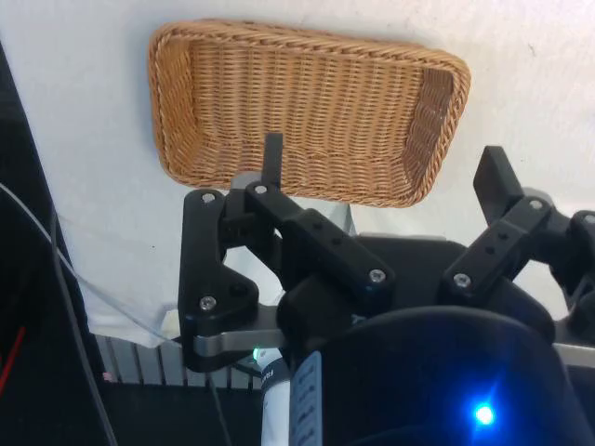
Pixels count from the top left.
Input: Between the spot at pixel (x=119, y=319) and the spot at pixel (x=288, y=160), which is nearer the lens?
Output: The spot at pixel (x=288, y=160).
Input: Where along the depth axis is the spot at pixel (x=394, y=190), counting from the camera? I need it in millimetres.
Output: 643 mm.
Input: Taking depth into account, what's the distance between the spot at pixel (x=475, y=71) and the woven wicker basket at pixel (x=307, y=111)? I need it in millimetres.
Output: 178 mm.
Input: Quick one: depth of the woven wicker basket at pixel (x=307, y=111)? I need it in millimetres.
Output: 614 mm.
Input: What distance is the spot at pixel (x=475, y=71) from the camera at? I need it in millimetres.
Output: 587 mm.
